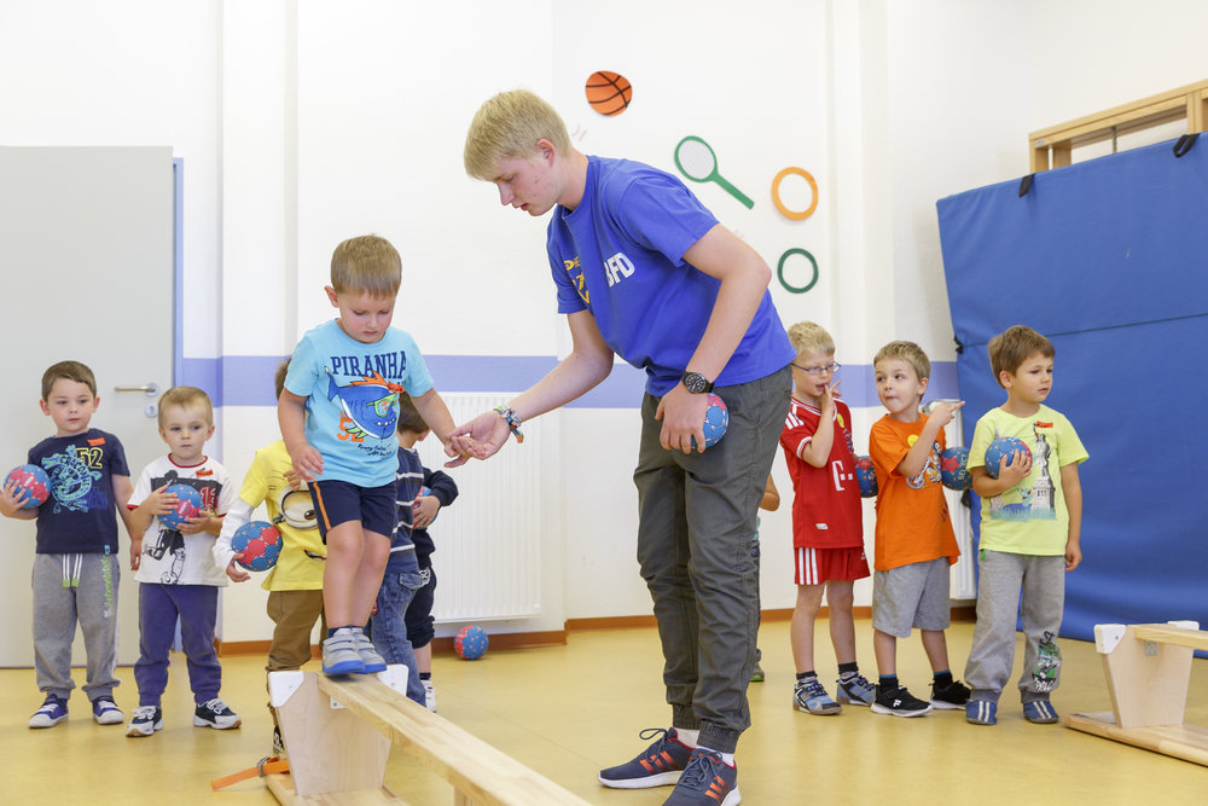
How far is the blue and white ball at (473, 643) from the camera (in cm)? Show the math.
Opposite edges: (471, 625), (471, 660)
Real span ≈ 14.7 cm
Span in the image = 660 − 625 = 35 px
Focal length ≈ 1090 px
Depth = focal length × real span ÷ span in the image = 1090 × 14.7 ÷ 35 = 457.8 cm
